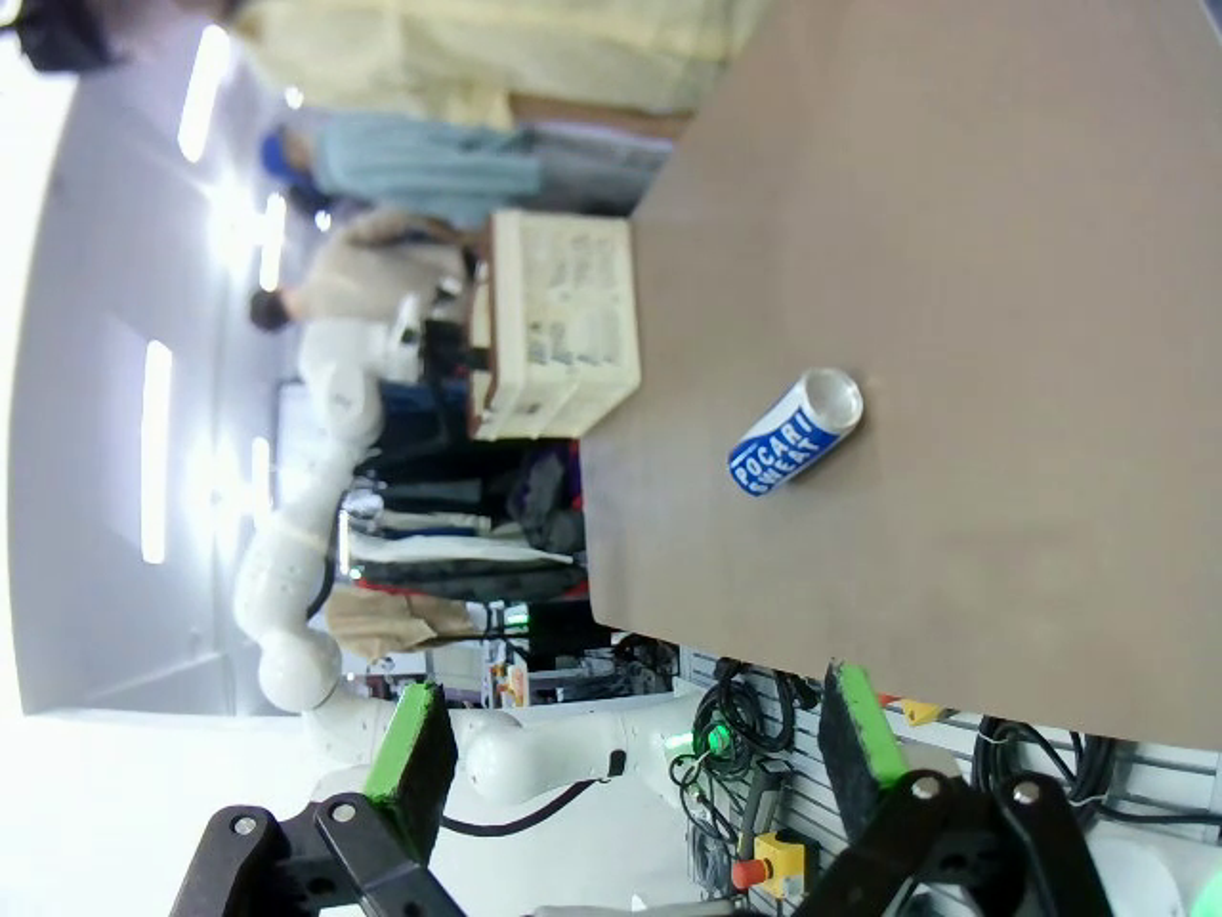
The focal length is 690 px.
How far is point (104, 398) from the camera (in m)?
2.200
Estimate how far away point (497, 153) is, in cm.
221.9
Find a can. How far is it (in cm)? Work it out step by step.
Location: (821, 409)
Opposite edges: (772, 408), (820, 457)
Apparent size = √((820 - 772)² + (457 - 408)²) = 69 px
True size ≈ 5.1 cm
Depth = focal length × true size / apparent size = 690 × 5.1 / 69 = 51.0 cm
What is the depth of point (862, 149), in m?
0.455
